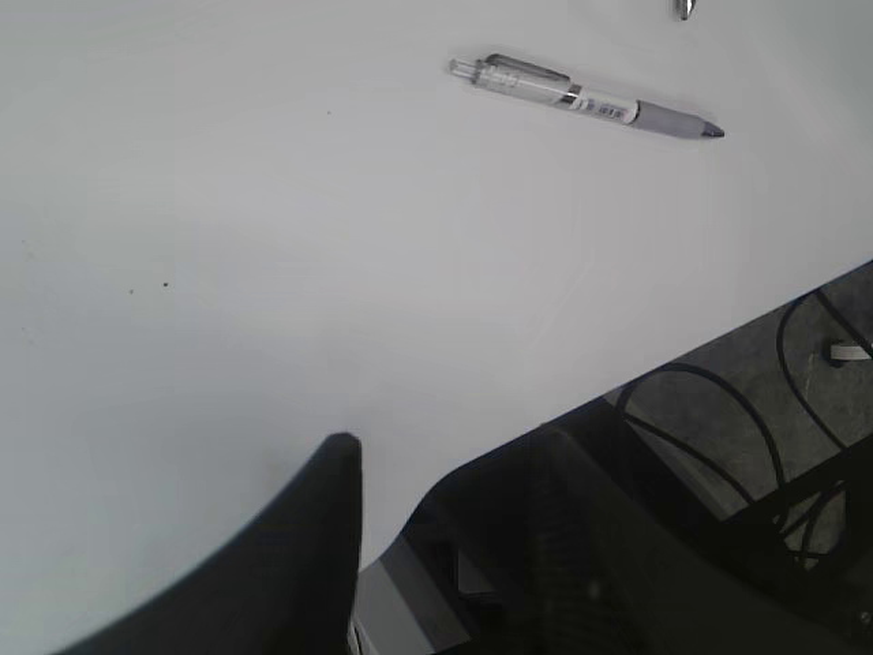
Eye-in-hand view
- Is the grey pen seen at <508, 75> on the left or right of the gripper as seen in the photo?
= right
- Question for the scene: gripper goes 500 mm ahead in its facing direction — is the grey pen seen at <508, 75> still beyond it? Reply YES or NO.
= NO
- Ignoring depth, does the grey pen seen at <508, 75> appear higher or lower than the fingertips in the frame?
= higher
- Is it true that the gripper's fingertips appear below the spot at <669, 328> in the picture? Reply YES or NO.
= YES
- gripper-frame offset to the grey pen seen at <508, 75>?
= right 28 mm / up 60 mm / forward 218 mm
